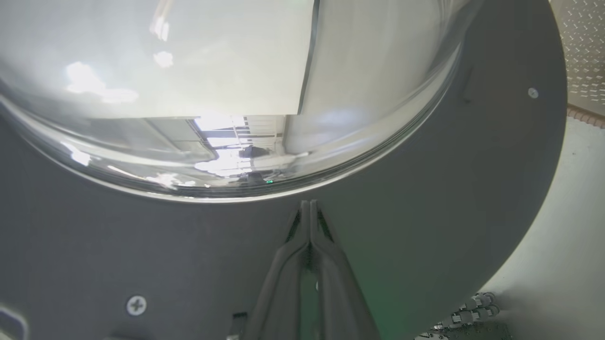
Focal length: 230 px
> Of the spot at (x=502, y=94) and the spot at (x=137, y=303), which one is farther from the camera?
spot at (x=502, y=94)
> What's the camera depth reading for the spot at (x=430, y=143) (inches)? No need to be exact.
5
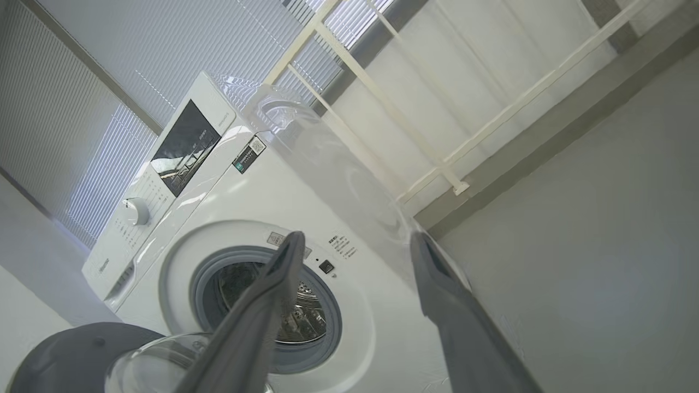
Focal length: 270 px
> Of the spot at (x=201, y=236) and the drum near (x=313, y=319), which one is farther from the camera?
drum near (x=313, y=319)
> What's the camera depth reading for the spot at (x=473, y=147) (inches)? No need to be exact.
45
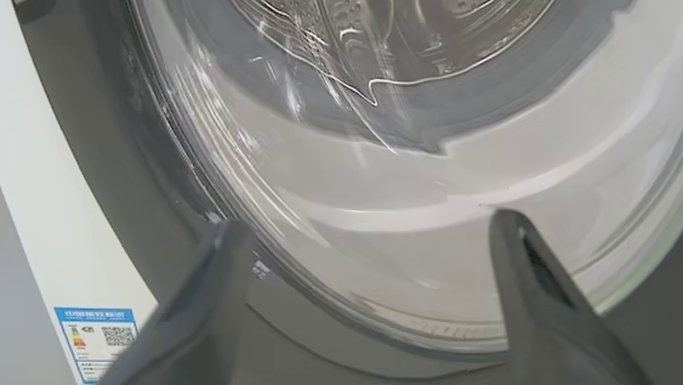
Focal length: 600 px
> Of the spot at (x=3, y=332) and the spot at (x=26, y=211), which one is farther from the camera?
spot at (x=3, y=332)
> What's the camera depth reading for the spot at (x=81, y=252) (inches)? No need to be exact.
19
